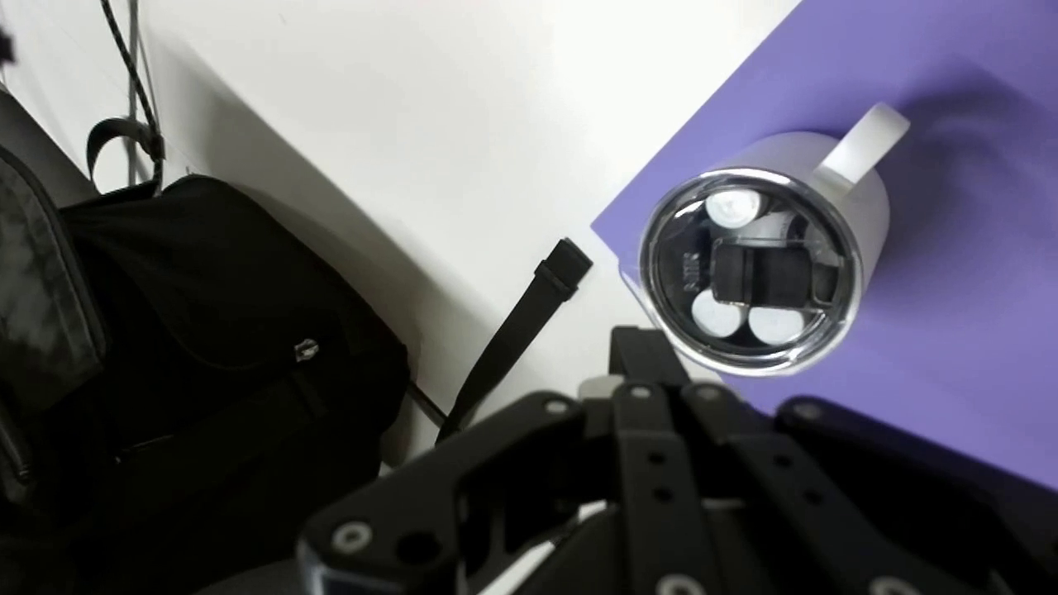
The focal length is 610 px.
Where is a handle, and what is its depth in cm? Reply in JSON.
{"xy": [879, 129], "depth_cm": 21.3}
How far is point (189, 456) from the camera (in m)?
0.390
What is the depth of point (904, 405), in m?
0.314
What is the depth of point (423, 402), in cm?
54.8
